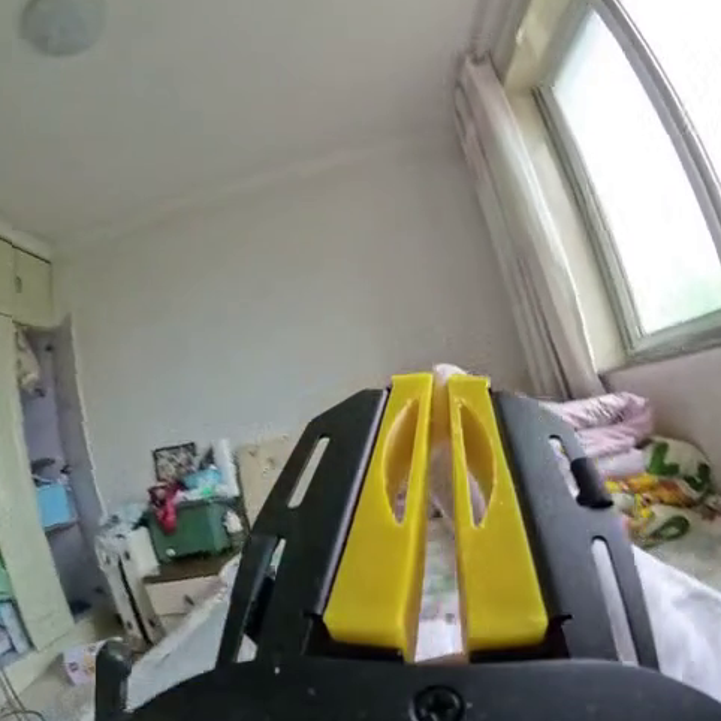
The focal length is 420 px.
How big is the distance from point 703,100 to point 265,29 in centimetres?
199.9

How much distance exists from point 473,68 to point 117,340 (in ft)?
10.064

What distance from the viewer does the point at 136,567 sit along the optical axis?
2.281 meters

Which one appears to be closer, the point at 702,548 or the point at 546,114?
the point at 702,548

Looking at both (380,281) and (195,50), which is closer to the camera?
(195,50)

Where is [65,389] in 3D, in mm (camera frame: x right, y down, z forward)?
(-2416, 196, 3020)

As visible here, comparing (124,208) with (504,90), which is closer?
(504,90)

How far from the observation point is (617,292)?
6.038ft

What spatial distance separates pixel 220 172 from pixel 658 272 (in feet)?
9.417

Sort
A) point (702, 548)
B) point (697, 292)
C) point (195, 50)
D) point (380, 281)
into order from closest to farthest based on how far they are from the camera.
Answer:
point (702, 548), point (697, 292), point (195, 50), point (380, 281)

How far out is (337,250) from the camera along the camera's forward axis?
2.932 meters

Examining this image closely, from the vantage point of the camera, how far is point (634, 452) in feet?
4.017

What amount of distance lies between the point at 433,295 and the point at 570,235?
108.2 cm

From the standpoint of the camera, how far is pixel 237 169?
2.892 meters

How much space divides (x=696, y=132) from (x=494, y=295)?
1.795 meters

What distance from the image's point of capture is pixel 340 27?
1.837 m

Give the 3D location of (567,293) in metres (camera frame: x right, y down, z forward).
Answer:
(1.017, -0.346, 1.902)

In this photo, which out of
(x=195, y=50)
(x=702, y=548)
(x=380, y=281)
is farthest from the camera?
(x=380, y=281)

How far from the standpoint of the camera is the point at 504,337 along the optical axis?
2.768 m

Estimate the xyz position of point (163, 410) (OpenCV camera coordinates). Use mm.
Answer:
(-1459, 345, 2958)

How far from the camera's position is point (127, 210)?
2955mm

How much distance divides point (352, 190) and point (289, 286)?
0.830 metres

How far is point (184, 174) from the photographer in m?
2.767
